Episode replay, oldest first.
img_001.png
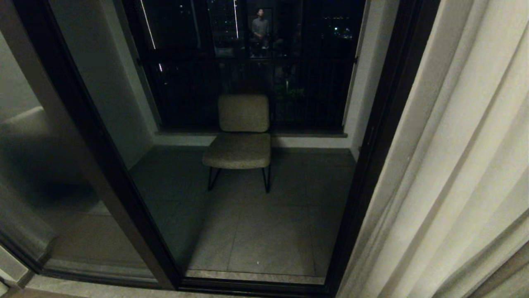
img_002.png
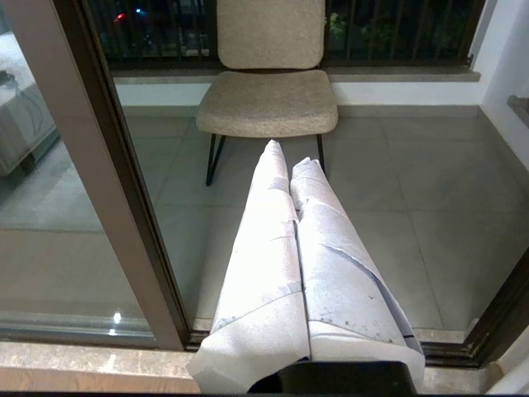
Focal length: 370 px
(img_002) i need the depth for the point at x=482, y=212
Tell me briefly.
Close to 5.4 ft.
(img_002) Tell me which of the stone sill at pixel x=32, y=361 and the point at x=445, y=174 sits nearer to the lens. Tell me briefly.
The stone sill at pixel x=32, y=361.
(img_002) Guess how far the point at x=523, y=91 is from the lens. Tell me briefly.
Looks like 6.0 ft.
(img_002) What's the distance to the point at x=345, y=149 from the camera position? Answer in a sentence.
I'd estimate 6.6 ft.
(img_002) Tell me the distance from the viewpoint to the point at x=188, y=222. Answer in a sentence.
Its depth is about 5.6 ft.
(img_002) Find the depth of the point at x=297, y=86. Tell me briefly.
Roughly 5.9 ft from the viewpoint.
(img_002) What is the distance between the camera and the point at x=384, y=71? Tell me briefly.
6.9 ft.
